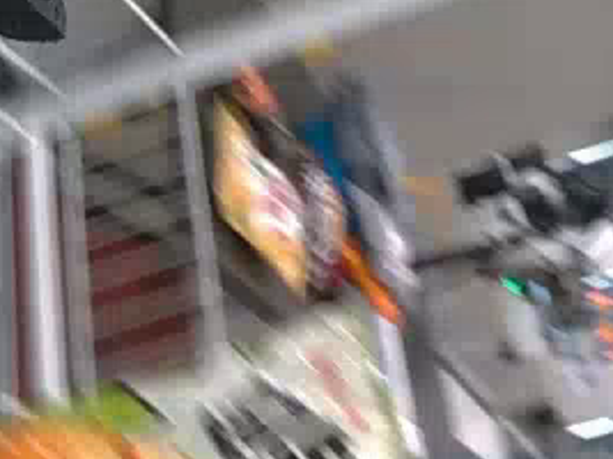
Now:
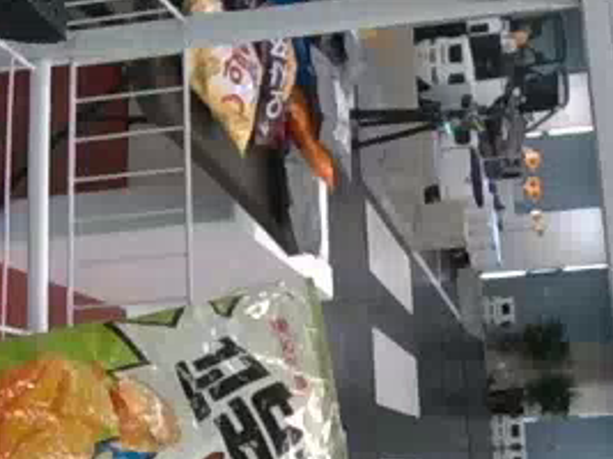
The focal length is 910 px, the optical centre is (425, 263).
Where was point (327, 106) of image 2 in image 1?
[376, 240]
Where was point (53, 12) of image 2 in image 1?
on the gripper
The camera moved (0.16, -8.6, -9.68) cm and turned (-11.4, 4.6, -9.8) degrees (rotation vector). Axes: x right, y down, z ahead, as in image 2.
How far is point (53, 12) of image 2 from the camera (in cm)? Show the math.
Same point in image 1: it moves with the camera, so can't triangulate
Depth by eye ≈ 14.8 cm
